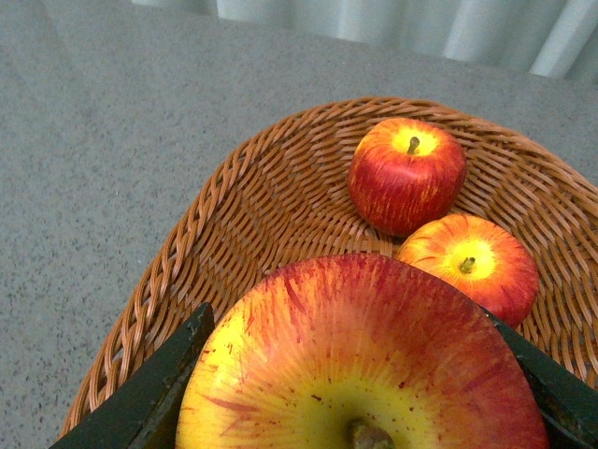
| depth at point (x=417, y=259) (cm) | 18.6 |
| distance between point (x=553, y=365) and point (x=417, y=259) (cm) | 11.3 |
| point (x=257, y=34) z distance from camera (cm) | 48.7 |
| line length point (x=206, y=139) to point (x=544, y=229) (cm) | 27.7 |
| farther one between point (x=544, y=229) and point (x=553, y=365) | point (x=544, y=229) |
